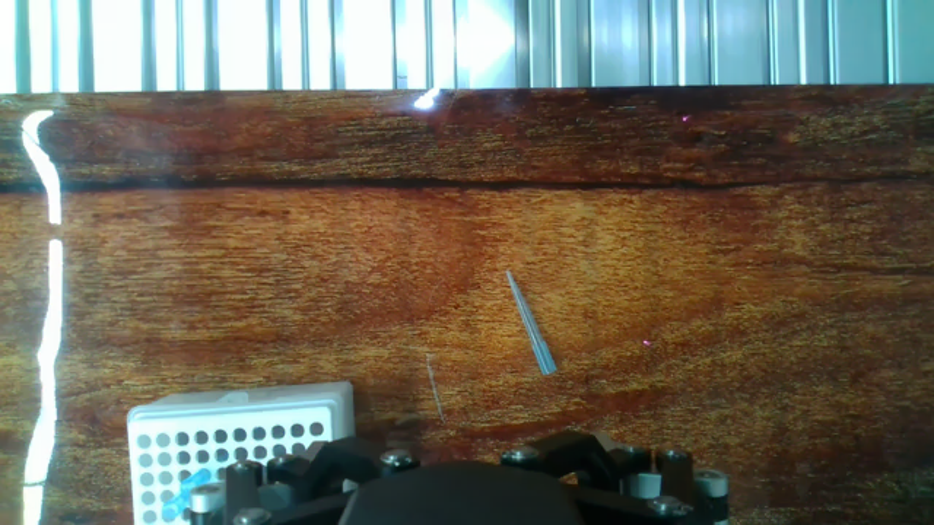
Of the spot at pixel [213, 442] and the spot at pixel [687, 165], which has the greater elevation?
It's the spot at pixel [213, 442].
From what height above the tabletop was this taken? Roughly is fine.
The camera is at 419 millimeters.
